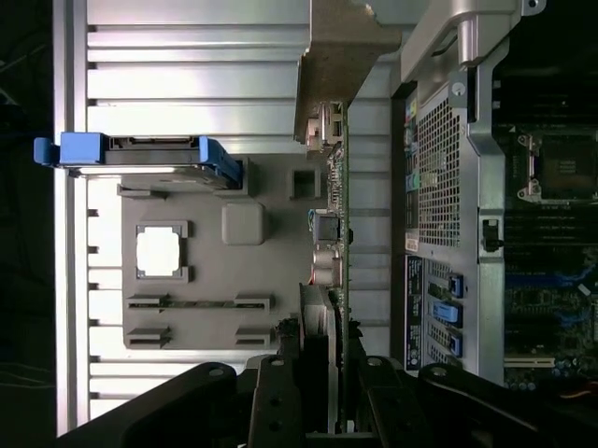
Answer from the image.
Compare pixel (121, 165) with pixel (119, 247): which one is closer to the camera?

pixel (121, 165)

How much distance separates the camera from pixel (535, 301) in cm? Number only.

37.7

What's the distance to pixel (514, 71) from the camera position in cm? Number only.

36.7

